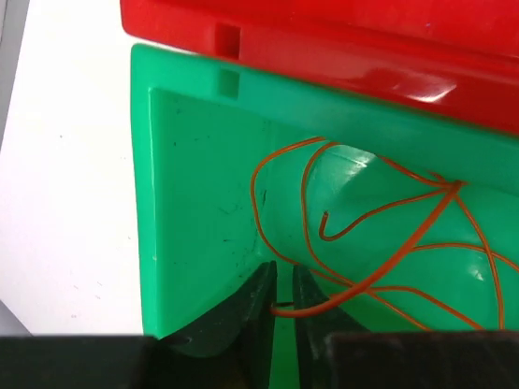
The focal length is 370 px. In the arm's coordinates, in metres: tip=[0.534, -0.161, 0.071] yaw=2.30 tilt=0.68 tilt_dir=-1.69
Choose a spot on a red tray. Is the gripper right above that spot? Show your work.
Red tray: at (506, 65)
Going straight down, the gripper lands at: (324, 233)
Gap right in the picture: about 0.067 m
Gap up in the picture: about 0.075 m
Picture right, in the arm's axes = (cos(yaw), sin(yaw)) = (cos(2.30), sin(2.30)) = (-0.666, 0.746)
Picture up, in the arm's axes = (-sin(yaw), cos(yaw)) = (-0.746, -0.666)
Move = gap right * picture right + gap up * picture up = 0.067 * (-0.666, 0.746) + 0.075 * (-0.746, -0.666) = (-0.101, 0.000) m
Goal = tip + move = (0.534, -0.161) + (-0.101, 0.000) = (0.433, -0.161) m
Length of the move = sqrt((-0.101)^2 + 0.000^2) = 0.101 m
Lined up (within 0.02 m)? 0.101 >= 0.02, so no
